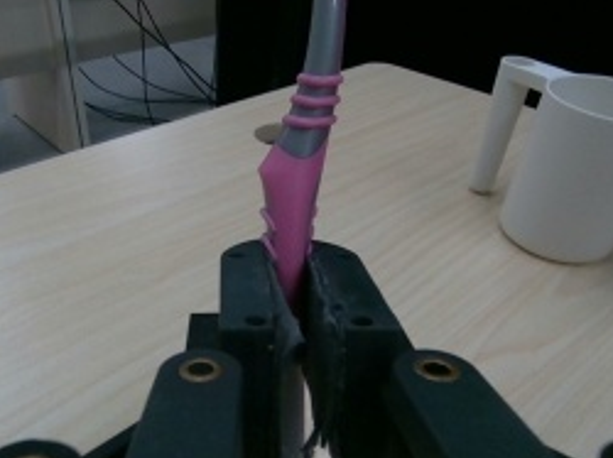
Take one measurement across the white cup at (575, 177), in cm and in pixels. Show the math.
Actual size ≈ 11.7 cm
Edges: (556, 261), (600, 77)
Size in pixels = √((600 − 556)² + (261 − 77)²) = 189 px
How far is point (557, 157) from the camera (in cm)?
30.6
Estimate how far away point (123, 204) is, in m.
0.378
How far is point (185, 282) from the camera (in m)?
0.312
